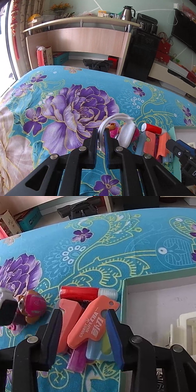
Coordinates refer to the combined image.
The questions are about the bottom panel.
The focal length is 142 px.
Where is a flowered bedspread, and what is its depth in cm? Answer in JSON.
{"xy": [106, 237], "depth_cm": 25.2}
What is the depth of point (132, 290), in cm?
17.0
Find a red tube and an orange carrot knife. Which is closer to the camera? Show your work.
Red tube: pixel (80, 293), depth ~ 18.2 cm
Orange carrot knife: pixel (94, 325), depth ~ 14.1 cm
Compare the depths: 14.1 < 18.2
Closer to the camera: orange carrot knife
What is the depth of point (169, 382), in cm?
4.7
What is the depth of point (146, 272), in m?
0.187
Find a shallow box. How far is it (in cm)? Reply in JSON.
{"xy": [123, 302], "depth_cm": 14.6}
